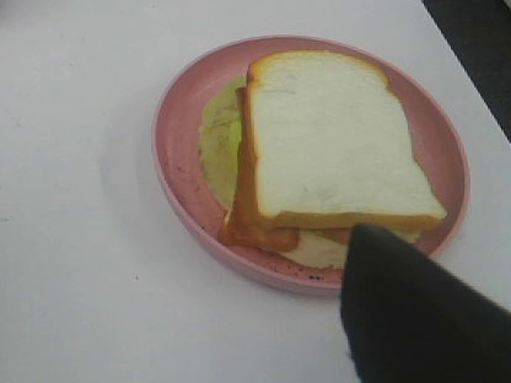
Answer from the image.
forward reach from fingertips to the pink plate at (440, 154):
28.0 centimetres
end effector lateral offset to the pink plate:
Right by 19.2 centimetres
